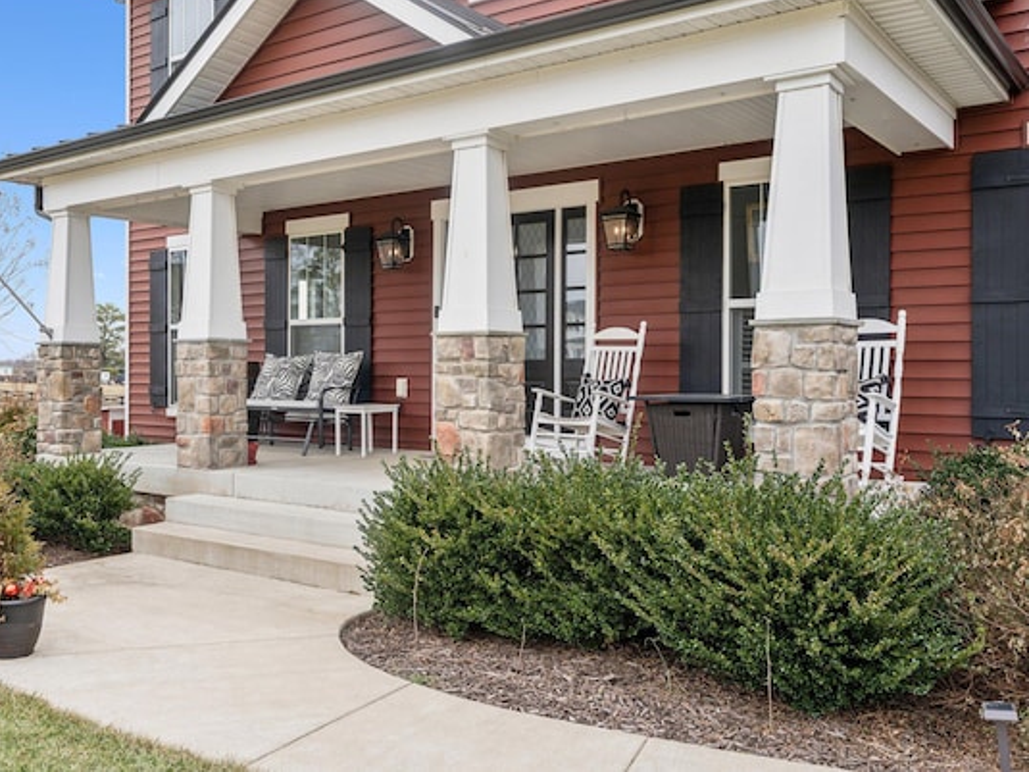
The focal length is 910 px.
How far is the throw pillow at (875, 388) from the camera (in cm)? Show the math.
Edge pixels: (879, 374), (878, 423)
True size ≈ 28.1 cm
Size in pixels = √((879 - 878)² + (423 - 374)²) = 49 px
Distance = focal length · true size / size in pixels = 910 · 28.1 / 49 = 521.9 cm
